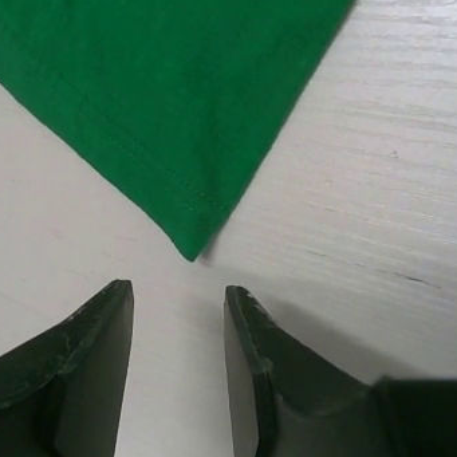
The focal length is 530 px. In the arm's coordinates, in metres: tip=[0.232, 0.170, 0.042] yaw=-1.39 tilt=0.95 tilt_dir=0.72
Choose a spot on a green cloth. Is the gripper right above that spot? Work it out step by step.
Green cloth: at (162, 38)
Spot straight below the gripper: (236, 282)
Gap right in the picture: about -0.030 m
Gap up in the picture: about 0.082 m
Picture right, in the arm's axes = (cos(yaw), sin(yaw)) = (cos(-1.39), sin(-1.39)) = (0.180, -0.984)
Picture up, in the arm's axes = (-sin(yaw), cos(yaw)) = (0.984, 0.180)
Move = gap right * picture right + gap up * picture up = -0.030 * (0.180, -0.984) + 0.082 * (0.984, 0.180) = (0.075, 0.044) m
New position = tip + move = (0.232, 0.170) + (0.075, 0.044) = (0.307, 0.214) m
Distance to move = sqrt(0.075^2 + 0.044^2) = 0.087 m
Lined up (within 0.02 m)? 0.087 >= 0.02, so no
